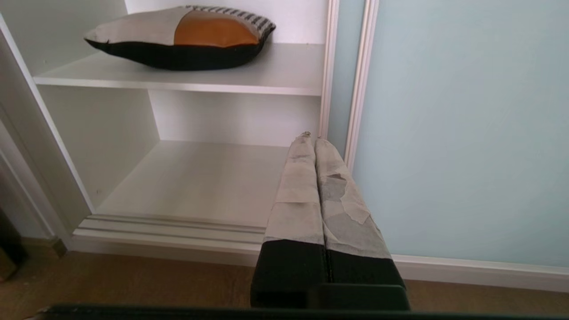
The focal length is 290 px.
Query: Tell me the distance between the camera and the sliding door at <466, 124>. I need it in cm.
Result: 55.7
Query: Checking: how far is the surface at <150, 38> from the sliding door at <466, 124> (cm)?
Result: 72.5
Query: If you measured straight from the surface at <419, 235> to the surface at <138, 247> with a ruler, what would you get (cm)?
Result: 81.2
